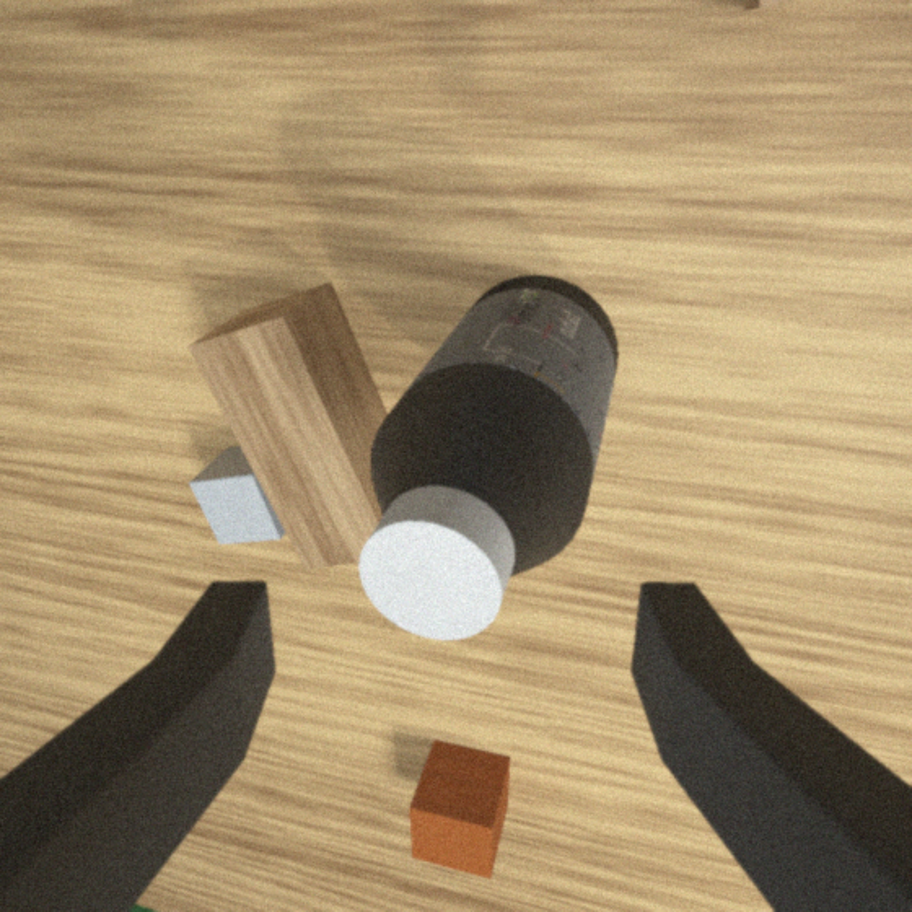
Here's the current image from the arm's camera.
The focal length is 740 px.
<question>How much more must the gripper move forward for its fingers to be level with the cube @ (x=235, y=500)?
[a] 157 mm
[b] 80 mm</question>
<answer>a</answer>
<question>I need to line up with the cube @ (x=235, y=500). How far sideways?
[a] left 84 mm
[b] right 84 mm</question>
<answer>a</answer>
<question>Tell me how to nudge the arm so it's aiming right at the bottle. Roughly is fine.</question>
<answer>Right 8 mm and up 11 mm.</answer>
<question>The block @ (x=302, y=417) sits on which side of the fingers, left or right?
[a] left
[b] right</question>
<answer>a</answer>
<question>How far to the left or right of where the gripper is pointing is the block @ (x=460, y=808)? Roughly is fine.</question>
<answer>Right 2 mm.</answer>
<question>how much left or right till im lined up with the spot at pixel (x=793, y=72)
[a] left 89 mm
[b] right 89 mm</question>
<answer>b</answer>
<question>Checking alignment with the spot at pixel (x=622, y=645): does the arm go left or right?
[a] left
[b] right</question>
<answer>b</answer>
